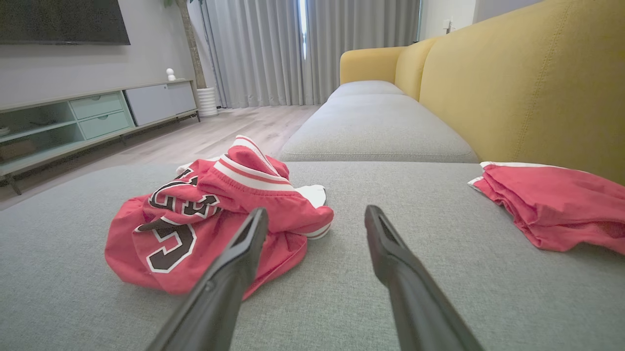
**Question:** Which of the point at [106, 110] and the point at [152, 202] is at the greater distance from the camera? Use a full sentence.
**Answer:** Between the point at [106, 110] and the point at [152, 202], the more distant from the lens is the point at [106, 110].

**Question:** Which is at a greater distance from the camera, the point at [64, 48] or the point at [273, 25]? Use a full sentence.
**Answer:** In this photo, of the point at [64, 48] and the point at [273, 25], the more distant one is the point at [273, 25].

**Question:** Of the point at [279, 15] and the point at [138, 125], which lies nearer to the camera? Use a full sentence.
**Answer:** Out of the point at [279, 15] and the point at [138, 125], closest to the camera is the point at [138, 125].

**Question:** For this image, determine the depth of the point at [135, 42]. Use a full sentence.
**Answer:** Measured from the camera, the point at [135, 42] is 2.42 meters away.

